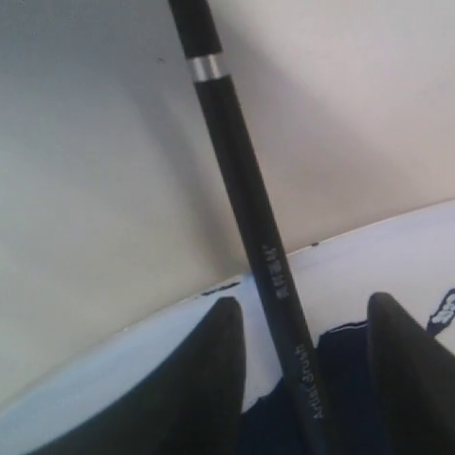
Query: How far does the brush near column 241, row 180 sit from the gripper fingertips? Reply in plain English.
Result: The separation between the fingertips and the brush near column 241, row 180 measures 4.5 cm.
